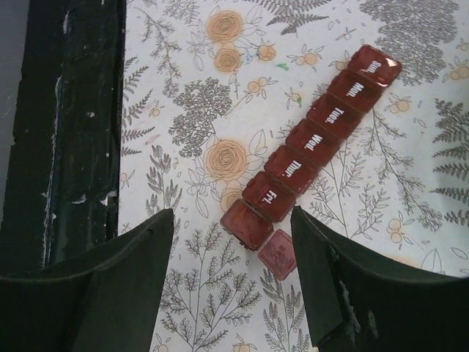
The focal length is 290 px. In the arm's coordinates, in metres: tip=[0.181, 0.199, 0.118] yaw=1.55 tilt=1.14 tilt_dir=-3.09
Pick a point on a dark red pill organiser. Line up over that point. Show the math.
Dark red pill organiser: pixel (292, 168)
Going straight down, the gripper lands at: (249, 229)
Error right in the picture: about 0.035 m
Error up in the picture: about 0.049 m
Picture right, in the arm's axes = (cos(yaw), sin(yaw)) = (cos(1.55), sin(1.55)) = (0.021, 1.000)
Picture up, in the arm's axes = (-sin(yaw), cos(yaw)) = (-1.000, 0.021)
Move = error right * picture right + error up * picture up = 0.035 * (0.021, 1.000) + 0.049 * (-1.000, 0.021) = (-0.048, 0.036) m
Target = tip + move = (0.181, 0.199) + (-0.048, 0.036) = (0.133, 0.235) m
Length of the move = sqrt((-0.048)^2 + 0.036^2) = 0.060 m
Lined up before moving (within 0.02 m)? 0.060 >= 0.02, so no
